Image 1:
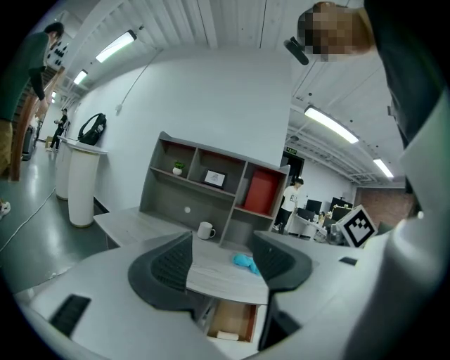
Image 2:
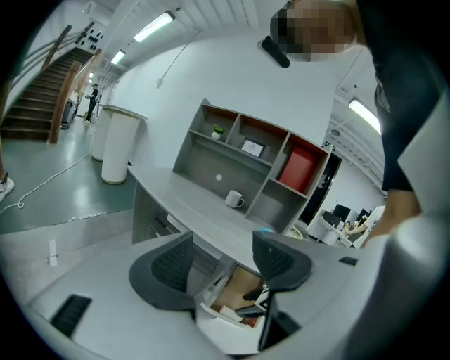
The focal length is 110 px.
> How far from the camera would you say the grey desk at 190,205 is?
19.0 in.
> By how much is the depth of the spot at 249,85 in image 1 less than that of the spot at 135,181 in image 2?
14.0 in.
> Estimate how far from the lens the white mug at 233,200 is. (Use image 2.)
25.8 in.
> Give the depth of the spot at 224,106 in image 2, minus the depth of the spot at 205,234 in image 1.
5.3 in.
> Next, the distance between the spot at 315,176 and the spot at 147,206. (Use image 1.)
183.1 in.
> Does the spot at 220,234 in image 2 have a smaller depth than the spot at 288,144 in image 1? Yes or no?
Yes.
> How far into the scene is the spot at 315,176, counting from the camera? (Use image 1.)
125.7 in.
